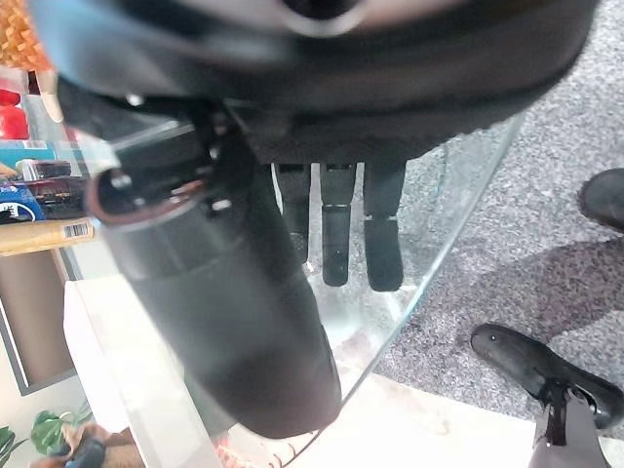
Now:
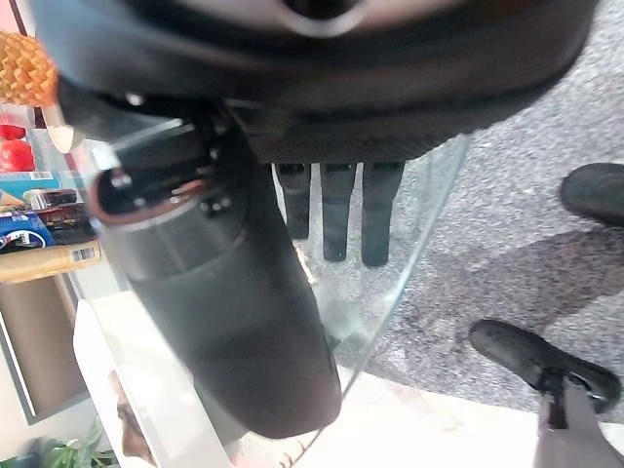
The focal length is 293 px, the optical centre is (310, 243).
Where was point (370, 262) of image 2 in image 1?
moved
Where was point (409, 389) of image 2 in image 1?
[403, 387]
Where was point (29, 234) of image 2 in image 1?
[18, 207]
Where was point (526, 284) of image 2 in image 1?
[536, 290]
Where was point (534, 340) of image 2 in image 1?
[539, 349]
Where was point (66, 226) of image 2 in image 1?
[58, 200]
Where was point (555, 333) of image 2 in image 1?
[561, 343]
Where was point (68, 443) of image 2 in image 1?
[61, 415]
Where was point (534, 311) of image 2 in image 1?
[541, 319]
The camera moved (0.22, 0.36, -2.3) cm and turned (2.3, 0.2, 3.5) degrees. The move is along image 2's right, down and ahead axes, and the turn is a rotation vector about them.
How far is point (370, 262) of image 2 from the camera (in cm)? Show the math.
Same point in image 1: it moved, so can't triangulate
Estimated depth ≈ 15.3 cm
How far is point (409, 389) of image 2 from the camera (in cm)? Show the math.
Same point in image 1: (403, 387)
Lens distortion: small
With the camera's turn undone = (403, 387) rotated by (-2.3, -0.2, -3.5) degrees = (413, 396)
Disparity in y = 396 − 389 = 7 px, too small to triangulate
Estimated depth ≈ 66.2 cm
